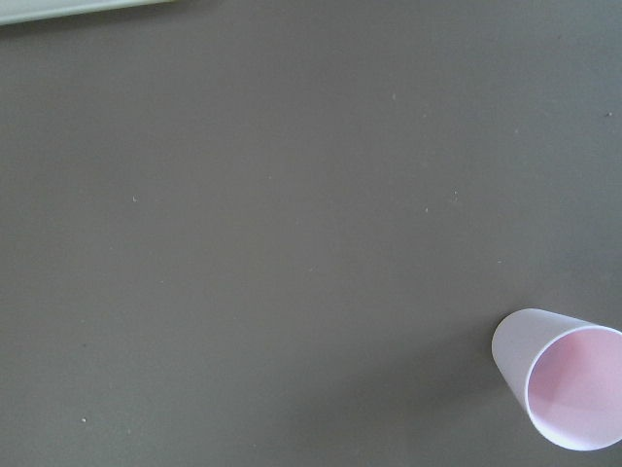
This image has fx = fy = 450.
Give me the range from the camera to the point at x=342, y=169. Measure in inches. 13.3 inches
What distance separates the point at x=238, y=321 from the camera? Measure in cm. 35.1 centimeters
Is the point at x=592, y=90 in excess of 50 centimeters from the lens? no
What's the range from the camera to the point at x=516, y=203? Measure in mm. 339 millimeters
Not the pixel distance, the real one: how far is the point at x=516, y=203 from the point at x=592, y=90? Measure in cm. 9.8 centimeters
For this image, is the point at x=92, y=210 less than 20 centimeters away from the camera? no
